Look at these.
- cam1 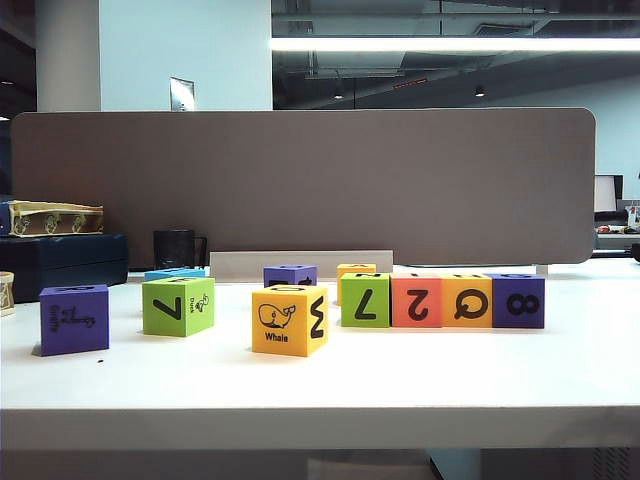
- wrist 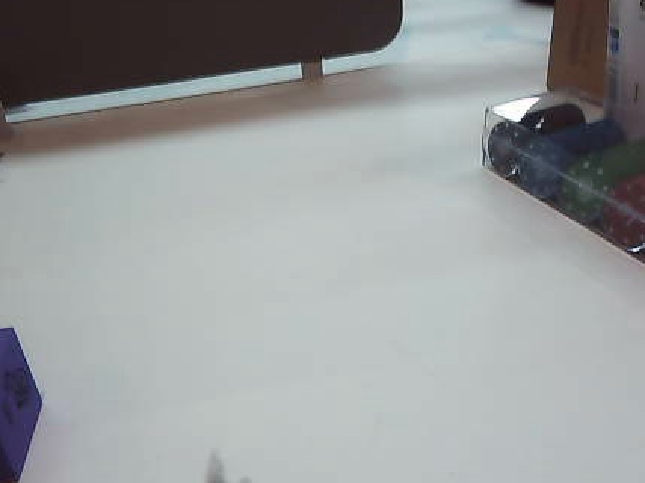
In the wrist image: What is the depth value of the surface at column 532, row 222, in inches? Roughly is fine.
Approximately 19 inches.
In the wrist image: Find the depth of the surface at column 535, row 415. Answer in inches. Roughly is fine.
It's about 13 inches away.
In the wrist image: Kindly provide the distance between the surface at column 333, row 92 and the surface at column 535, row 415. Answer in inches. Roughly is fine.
Around 19 inches.
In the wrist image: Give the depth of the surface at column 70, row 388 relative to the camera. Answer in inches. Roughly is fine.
I'd say 14 inches.
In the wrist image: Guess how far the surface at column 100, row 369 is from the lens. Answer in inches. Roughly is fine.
About 15 inches from the camera.
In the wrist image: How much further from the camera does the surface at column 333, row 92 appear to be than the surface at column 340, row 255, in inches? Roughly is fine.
Estimated 11 inches.
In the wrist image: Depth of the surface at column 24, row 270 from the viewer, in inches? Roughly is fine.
Depth: 18 inches.
